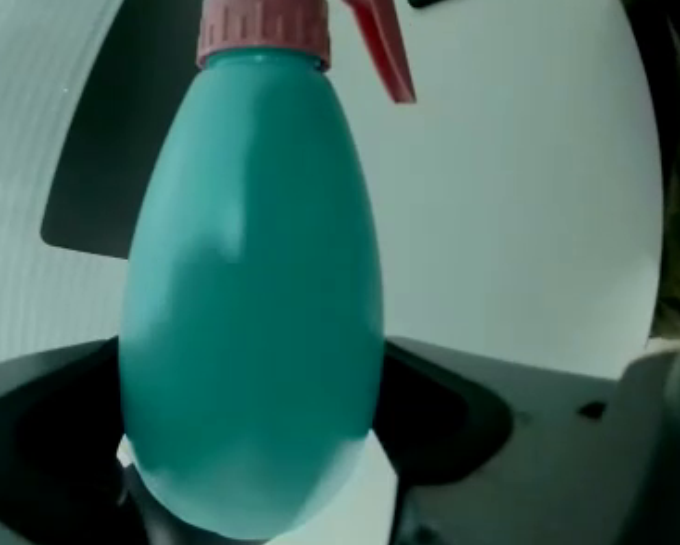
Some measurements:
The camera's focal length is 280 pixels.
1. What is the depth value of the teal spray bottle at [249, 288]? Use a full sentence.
The teal spray bottle at [249, 288] has a depth from the camera of 2.4 inches.
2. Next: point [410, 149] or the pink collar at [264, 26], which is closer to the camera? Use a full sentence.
Between point [410, 149] and the pink collar at [264, 26], the one closer to the camera is the pink collar at [264, 26].
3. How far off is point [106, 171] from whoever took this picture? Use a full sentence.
From where the picture was taken, point [106, 171] is about 11.7 inches away.
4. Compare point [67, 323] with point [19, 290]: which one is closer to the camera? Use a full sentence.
Point [67, 323] and point [19, 290] differ in depth, and the closer of them is point [19, 290].
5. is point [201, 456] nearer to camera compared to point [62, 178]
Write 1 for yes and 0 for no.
1
